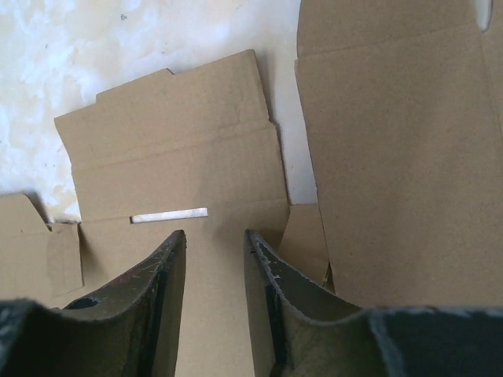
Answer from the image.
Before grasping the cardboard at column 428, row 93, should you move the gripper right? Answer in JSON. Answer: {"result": true}
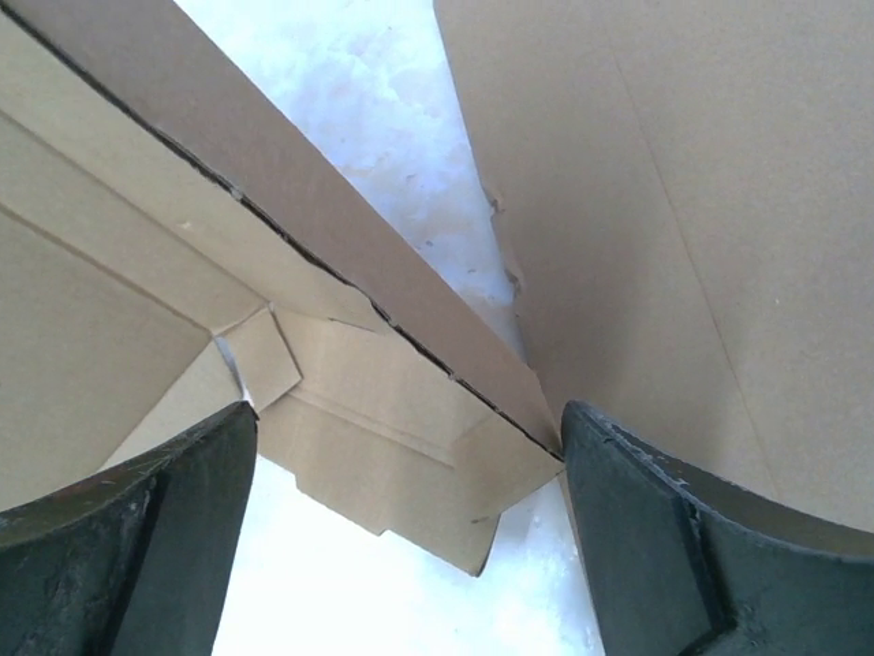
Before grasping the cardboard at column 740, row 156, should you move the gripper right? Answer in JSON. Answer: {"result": true}
